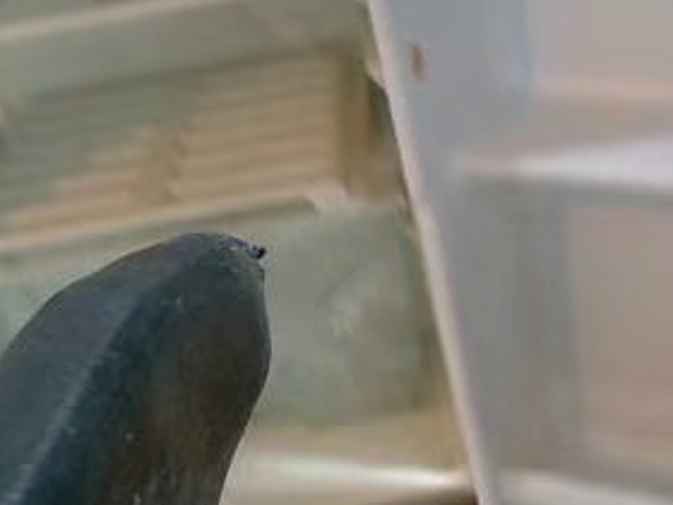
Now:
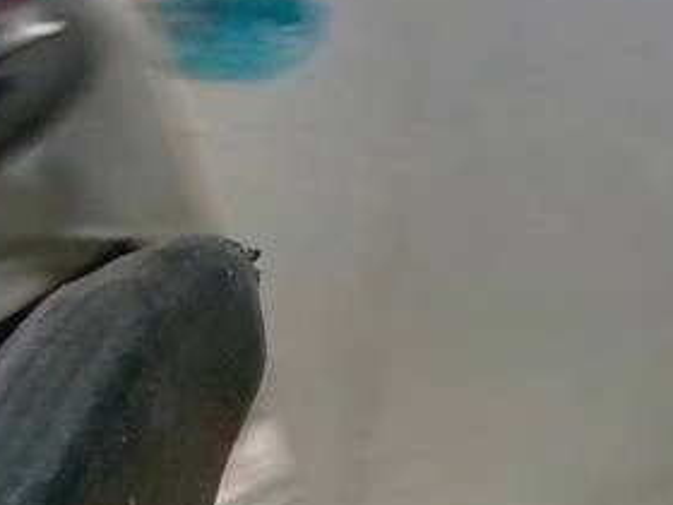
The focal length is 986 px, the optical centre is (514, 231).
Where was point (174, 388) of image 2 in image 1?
on the gripper
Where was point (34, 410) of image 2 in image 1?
on the gripper
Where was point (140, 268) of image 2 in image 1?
on the gripper
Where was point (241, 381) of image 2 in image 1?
on the gripper
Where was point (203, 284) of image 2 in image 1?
on the gripper
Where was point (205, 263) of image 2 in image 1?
on the gripper
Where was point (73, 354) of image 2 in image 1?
on the gripper
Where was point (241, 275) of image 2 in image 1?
on the gripper
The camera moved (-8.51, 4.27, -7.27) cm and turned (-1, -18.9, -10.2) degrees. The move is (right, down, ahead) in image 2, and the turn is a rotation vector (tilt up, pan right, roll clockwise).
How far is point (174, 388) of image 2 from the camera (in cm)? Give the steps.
Match in image 1: it moves with the camera, so can't triangulate
Depth ≈ 7.7 cm
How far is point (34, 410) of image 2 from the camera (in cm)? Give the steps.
Match in image 1: it moves with the camera, so can't triangulate
Depth ≈ 6.5 cm
